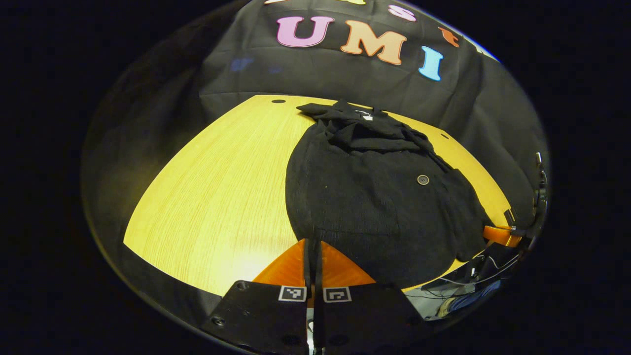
does the spot at pixel (399, 204) sit closer to the lens than the spot at pixel (402, 141) does

yes

Checking: how far is the spot at pixel (247, 267) from my camera right now in centimetres? Roughly is fine. Number only.

11

Check whether the spot at pixel (386, 107) lies at a greater depth than the spot at pixel (207, 275).

yes

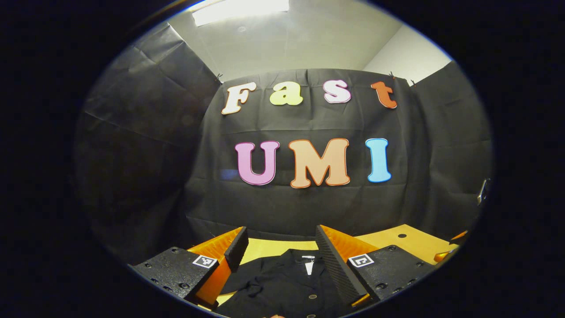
does the spot at pixel (372, 199) sit closer to the lens than the spot at pixel (251, 108) does

yes

Checking: how far is the spot at pixel (393, 196) from my camera right now in centimetres? Roughly is fine. Number only.

61

Check whether the spot at pixel (266, 125) lies at a greater depth than the spot at pixel (367, 184).

yes

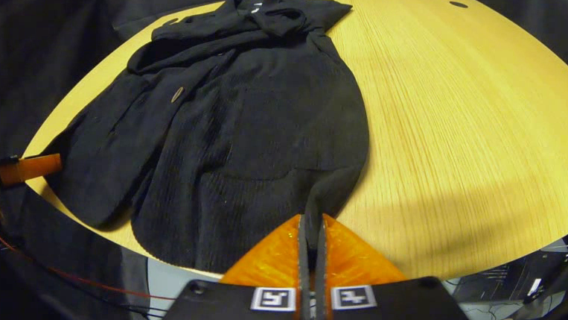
does the spot at pixel (262, 33) sit closer to the lens than the spot at pixel (447, 154) does

no

Checking: how far is the spot at pixel (321, 152) from my camera right now in centimetres? Roughly is fine. Number only.

18

Check whether the spot at pixel (420, 101) lies at a greater depth than the spot at pixel (379, 29).

no

